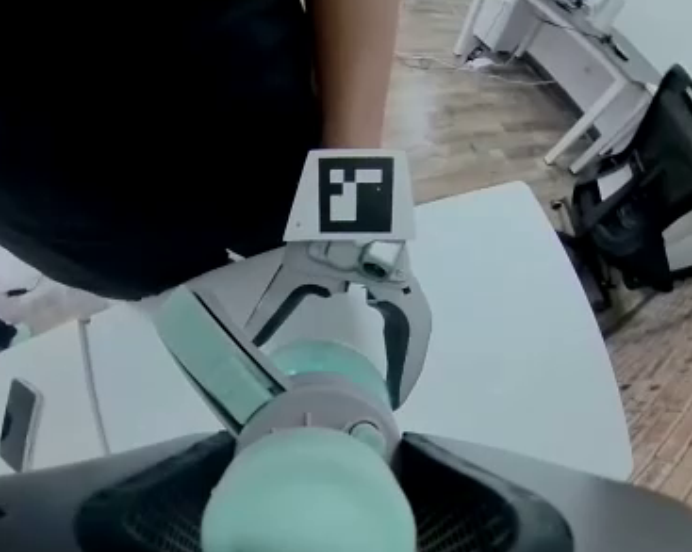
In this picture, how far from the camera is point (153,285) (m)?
Around 0.326 m.
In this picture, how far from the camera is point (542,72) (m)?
Around 1.941 m.
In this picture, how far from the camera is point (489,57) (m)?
Around 1.912 m.
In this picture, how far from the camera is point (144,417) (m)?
Around 0.298 m.
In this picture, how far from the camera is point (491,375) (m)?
Around 0.371 m.
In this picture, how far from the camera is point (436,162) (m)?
Around 1.461 m.
